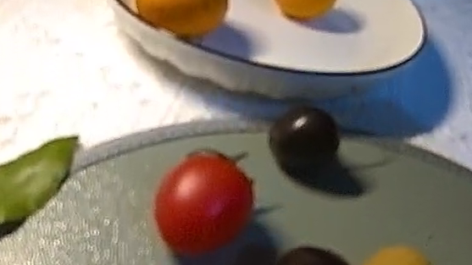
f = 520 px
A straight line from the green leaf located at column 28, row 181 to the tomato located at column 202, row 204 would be 0.07 metres long.
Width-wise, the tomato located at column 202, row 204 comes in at 0.03 metres.
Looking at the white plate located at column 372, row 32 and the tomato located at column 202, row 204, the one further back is the white plate.
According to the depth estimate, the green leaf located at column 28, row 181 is 0.17 metres from the camera.
